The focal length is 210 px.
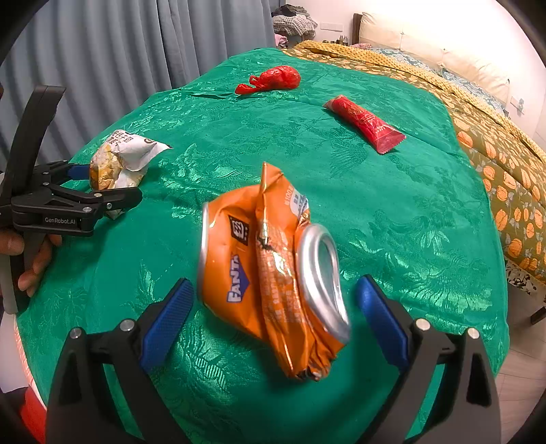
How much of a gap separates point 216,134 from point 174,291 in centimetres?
19.3

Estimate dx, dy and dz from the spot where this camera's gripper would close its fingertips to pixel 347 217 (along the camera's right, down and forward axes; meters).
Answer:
(0.050, -0.042, 0.011)

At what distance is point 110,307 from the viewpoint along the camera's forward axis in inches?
3.90

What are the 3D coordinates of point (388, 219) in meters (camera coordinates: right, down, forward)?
(0.084, -0.005, 0.138)

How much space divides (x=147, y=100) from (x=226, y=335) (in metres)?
0.53

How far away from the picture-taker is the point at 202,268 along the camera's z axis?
78 mm

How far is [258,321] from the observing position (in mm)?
78

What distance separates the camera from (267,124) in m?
0.24

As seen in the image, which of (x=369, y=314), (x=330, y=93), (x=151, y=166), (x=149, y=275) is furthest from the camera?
(x=330, y=93)

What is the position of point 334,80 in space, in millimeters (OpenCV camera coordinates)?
(141, -335, 384)

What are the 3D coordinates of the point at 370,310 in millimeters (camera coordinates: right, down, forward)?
(47, 41, 89)

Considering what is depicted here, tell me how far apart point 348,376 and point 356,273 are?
59 millimetres

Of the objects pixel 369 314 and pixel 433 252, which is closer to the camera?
pixel 369 314

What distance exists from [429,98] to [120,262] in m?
0.67

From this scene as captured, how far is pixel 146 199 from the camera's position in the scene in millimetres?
159

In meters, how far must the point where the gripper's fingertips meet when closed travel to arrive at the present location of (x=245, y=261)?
0.05

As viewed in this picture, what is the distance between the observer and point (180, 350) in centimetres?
8.8

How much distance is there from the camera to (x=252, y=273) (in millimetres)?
84

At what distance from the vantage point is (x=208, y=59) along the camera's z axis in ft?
3.81

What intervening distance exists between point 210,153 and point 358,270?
0.17 m

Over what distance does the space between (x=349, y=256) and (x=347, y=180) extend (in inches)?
2.92

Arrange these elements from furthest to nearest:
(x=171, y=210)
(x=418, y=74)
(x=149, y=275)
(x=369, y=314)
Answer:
1. (x=418, y=74)
2. (x=171, y=210)
3. (x=149, y=275)
4. (x=369, y=314)

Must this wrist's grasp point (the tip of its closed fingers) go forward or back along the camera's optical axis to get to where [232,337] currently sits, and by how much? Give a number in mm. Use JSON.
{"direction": "back", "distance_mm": 35}

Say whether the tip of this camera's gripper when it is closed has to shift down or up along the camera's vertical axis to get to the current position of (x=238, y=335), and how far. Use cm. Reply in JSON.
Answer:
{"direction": "down", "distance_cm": 1.9}

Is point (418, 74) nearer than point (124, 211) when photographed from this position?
No

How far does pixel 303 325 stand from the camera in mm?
68
